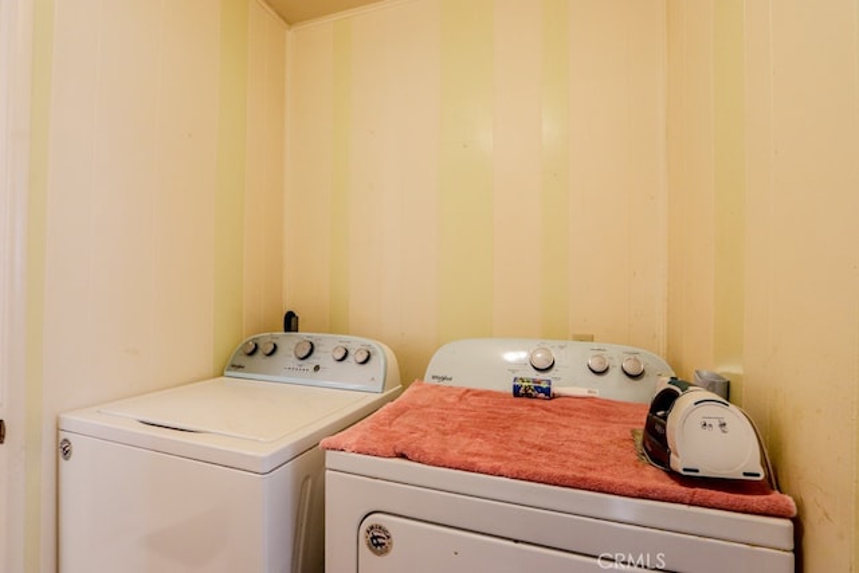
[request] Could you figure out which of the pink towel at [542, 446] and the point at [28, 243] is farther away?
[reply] The point at [28, 243]
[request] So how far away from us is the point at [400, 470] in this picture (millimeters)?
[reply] Approximately 684 mm
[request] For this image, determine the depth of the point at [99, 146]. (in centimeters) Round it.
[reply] Approximately 96 cm
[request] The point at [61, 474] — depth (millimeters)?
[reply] Approximately 885 mm
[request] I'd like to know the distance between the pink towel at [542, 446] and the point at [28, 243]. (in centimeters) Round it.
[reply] Approximately 95 cm
